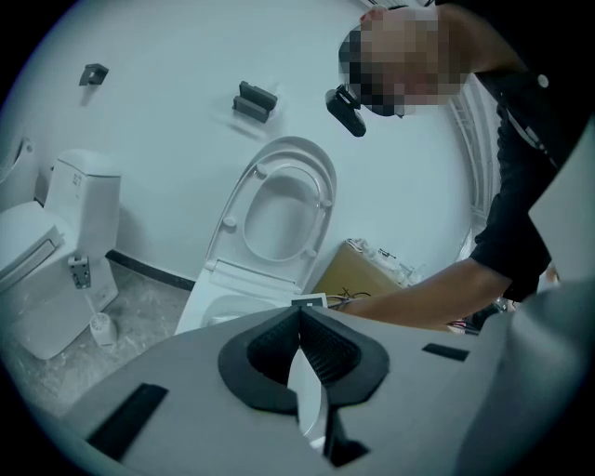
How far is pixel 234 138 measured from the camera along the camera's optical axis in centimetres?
52.2

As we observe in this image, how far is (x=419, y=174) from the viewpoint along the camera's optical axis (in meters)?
0.855

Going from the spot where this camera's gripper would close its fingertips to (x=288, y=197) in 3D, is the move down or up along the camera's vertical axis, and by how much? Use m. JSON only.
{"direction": "up", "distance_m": 0.194}

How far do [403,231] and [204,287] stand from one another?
4.386ft

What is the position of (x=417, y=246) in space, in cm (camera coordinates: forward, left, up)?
(116.2, -120.7, -11.4)

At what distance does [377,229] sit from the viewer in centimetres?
93.3

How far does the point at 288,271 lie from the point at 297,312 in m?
0.423

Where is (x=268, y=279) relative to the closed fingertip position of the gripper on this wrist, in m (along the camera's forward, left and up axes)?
(0.376, 0.116, -0.105)

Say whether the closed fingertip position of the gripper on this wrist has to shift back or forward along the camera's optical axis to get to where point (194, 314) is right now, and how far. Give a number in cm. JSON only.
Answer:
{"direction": "forward", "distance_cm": 15.0}

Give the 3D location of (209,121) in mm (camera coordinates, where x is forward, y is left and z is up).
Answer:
(456, 393, 509)

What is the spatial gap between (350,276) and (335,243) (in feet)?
0.772

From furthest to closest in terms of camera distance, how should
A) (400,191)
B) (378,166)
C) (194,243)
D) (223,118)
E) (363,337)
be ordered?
(400,191)
(378,166)
(194,243)
(223,118)
(363,337)

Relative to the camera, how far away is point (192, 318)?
0.249m

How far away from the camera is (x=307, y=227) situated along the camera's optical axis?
1.738ft

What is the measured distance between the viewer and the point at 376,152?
70.9 cm

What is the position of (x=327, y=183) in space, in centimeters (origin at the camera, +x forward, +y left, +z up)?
(47.4, -10.4, 18.5)

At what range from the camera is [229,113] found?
0.467 metres

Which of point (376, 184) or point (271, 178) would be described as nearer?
point (271, 178)

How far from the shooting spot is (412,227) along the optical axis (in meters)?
1.030

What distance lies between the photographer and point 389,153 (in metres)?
0.731

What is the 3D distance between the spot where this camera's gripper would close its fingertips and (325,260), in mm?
840

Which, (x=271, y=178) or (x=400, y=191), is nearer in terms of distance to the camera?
(x=271, y=178)

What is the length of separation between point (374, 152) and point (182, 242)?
120.3 centimetres

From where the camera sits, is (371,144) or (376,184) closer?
(371,144)

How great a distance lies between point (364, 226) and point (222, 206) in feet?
2.830

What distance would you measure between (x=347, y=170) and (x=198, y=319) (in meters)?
0.880

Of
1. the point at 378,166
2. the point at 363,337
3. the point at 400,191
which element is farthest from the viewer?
the point at 400,191
